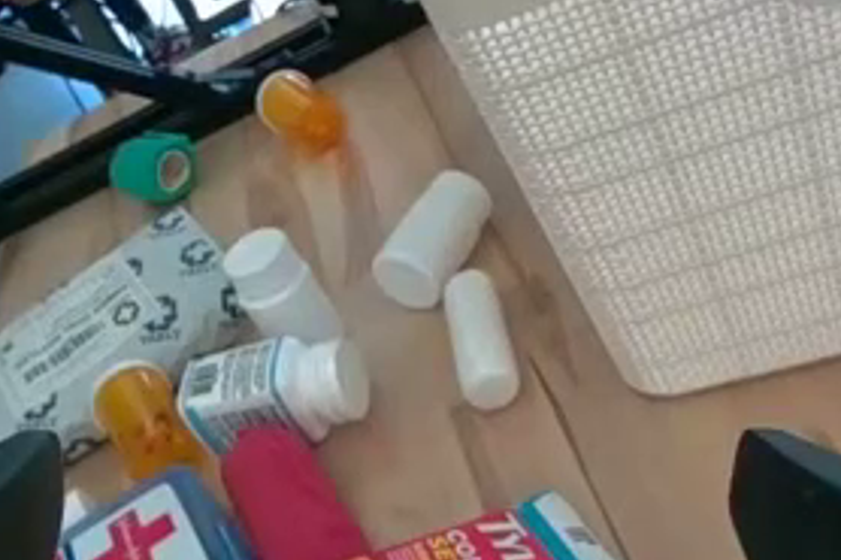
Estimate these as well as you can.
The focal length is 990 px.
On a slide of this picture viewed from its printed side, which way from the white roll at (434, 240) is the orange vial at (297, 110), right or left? left
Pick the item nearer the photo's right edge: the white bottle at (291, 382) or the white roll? the white roll
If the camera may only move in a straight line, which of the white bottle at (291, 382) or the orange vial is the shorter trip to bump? the white bottle
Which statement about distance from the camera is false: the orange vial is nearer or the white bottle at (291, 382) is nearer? the orange vial is nearer
